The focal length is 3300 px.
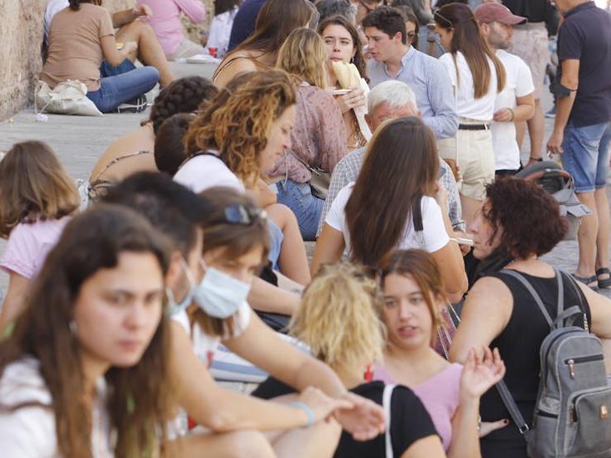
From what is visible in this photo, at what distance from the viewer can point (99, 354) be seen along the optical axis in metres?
5.28

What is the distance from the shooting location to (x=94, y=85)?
2233cm

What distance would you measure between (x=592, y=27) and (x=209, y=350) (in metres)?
11.5

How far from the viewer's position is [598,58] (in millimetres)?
19092

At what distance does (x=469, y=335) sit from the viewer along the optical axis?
29.7 ft

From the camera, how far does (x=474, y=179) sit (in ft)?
56.2

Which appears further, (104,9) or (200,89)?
(104,9)

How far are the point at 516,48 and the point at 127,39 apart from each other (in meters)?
3.04

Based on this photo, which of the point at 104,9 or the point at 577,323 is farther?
the point at 104,9

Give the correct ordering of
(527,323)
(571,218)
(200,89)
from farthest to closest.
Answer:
(571,218) > (200,89) > (527,323)

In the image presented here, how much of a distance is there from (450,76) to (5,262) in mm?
7254

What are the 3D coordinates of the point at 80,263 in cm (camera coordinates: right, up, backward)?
(-36, -5, -522)

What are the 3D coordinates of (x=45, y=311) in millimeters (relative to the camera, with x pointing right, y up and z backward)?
(-408, -129, -5180)

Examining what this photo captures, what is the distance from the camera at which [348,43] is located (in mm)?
15979

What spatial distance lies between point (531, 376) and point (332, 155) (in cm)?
487

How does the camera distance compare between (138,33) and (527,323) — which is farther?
(138,33)

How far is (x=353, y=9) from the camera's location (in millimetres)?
18602

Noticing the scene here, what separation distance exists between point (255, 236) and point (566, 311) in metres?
1.95

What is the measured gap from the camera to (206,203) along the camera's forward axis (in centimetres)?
748

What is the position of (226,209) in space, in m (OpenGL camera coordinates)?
(-0.18, 0.04, -7.53)

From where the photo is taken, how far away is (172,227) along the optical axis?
6.68 m

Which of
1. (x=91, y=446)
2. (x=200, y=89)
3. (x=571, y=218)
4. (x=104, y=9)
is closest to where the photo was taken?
(x=91, y=446)

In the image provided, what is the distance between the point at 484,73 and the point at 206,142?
23.0 feet
